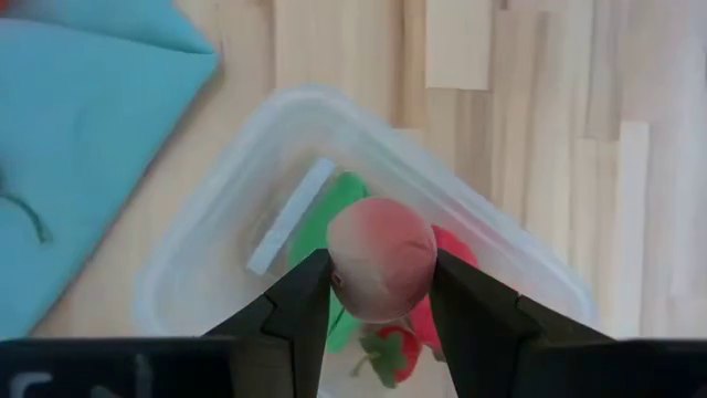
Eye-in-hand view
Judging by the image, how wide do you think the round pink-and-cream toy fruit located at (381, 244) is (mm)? My estimate is 27 mm.
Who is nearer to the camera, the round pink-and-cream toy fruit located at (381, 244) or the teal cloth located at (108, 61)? The round pink-and-cream toy fruit sits closer.
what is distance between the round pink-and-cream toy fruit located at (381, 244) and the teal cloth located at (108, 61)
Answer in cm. Just about 19.9 cm.
